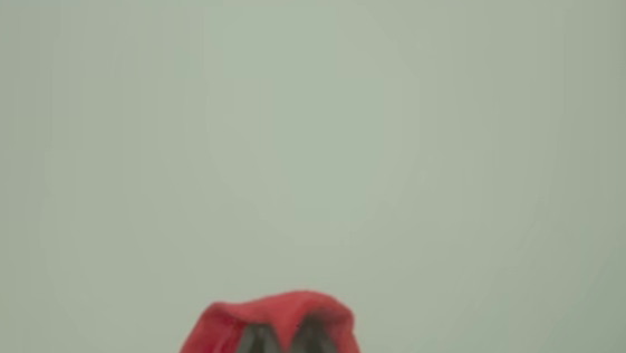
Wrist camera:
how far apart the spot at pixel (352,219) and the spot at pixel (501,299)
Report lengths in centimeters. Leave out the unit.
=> 30.4
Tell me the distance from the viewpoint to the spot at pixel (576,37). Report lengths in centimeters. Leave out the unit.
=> 103.3
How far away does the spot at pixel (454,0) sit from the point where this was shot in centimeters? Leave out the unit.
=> 90.6
